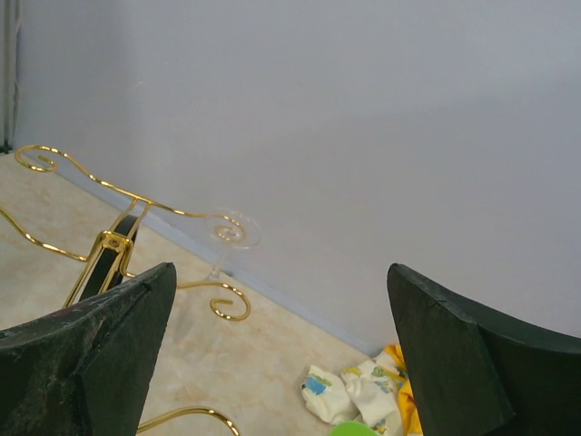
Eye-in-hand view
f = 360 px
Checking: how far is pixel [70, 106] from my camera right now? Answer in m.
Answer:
~0.689 metres
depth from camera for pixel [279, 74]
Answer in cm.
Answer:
~55.7 centimetres
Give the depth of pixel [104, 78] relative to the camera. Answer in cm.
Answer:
~64.3 centimetres
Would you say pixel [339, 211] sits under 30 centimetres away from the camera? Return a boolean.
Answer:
False
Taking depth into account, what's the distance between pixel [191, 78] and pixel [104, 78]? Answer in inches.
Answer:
~7.0 inches
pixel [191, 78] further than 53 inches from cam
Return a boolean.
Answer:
False
